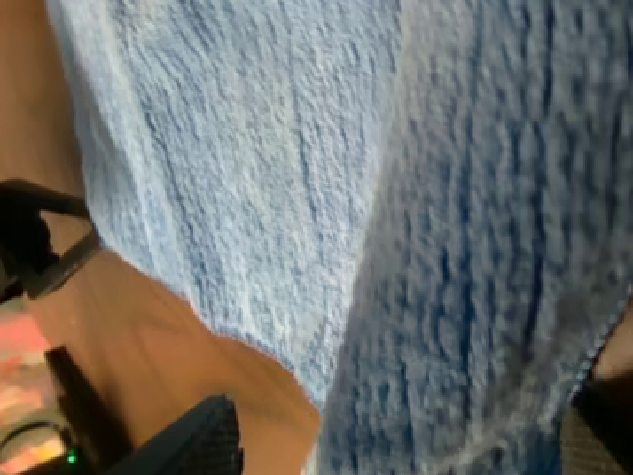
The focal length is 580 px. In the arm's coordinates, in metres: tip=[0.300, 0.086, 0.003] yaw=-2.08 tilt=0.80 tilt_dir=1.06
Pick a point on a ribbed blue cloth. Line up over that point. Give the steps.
Ribbed blue cloth: at (378, 29)
Going straight down, the gripper lands at: (397, 438)
Offset right in the image ≈ -0.025 m
Offset up in the image ≈ 0.061 m
Image right, in the arm's axes = (cos(yaw), sin(yaw)) = (cos(-2.08), sin(-2.08)) = (-0.487, -0.873)
Image up, in the arm's axes = (-sin(yaw), cos(yaw)) = (0.873, -0.487)
Move = offset right × image right + offset up × image up = -0.025 × (-0.487, -0.873) + 0.061 × (0.873, -0.487) = (0.065, -0.008) m
New position = tip + move = (0.300, 0.086) + (0.065, -0.008) = (0.365, 0.078) m
Length of the move = √(0.065² + (-0.008)²) = 0.065 m
Lined up before the move (within 0.02 m)? 0.065 ≥ 0.02, so no
